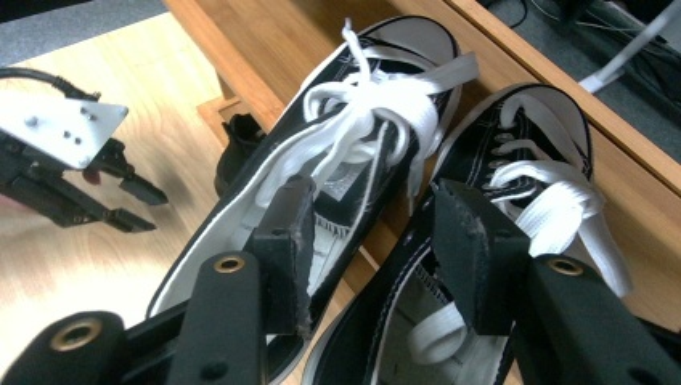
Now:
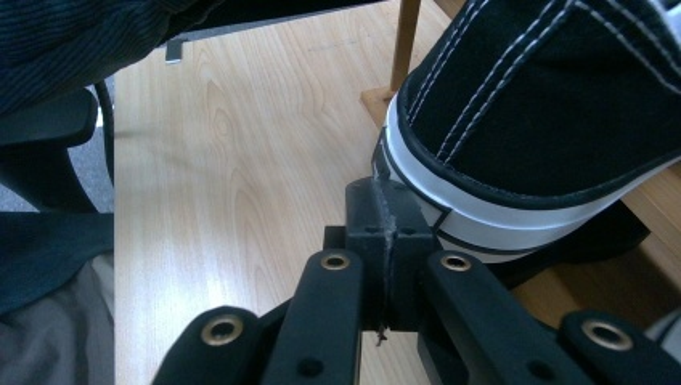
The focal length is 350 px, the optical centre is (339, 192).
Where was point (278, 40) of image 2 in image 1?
[100, 58]
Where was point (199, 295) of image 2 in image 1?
hidden
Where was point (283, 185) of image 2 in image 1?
hidden
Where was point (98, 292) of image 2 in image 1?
out of view
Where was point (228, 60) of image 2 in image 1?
[46, 88]
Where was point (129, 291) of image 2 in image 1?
out of view
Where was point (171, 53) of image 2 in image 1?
out of view
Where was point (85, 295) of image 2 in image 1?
out of view
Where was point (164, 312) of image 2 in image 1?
hidden
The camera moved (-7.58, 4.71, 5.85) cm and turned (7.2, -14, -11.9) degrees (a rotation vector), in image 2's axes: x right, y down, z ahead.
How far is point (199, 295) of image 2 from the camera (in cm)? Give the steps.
Match in image 1: hidden, so can't triangulate
Estimated depth ~ 30.7 cm
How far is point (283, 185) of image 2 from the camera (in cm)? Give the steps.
Match in image 1: hidden, so can't triangulate
Estimated depth ~ 36.8 cm
